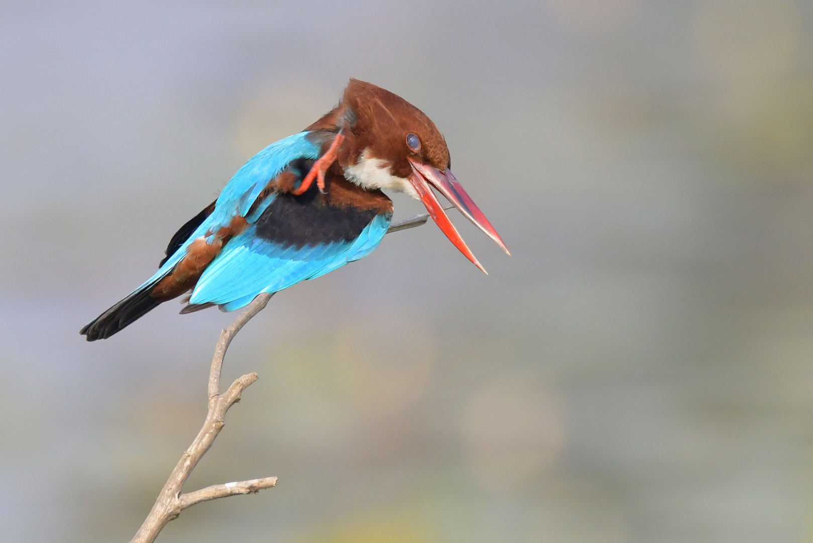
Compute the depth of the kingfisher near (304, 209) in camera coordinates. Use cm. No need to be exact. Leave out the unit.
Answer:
51
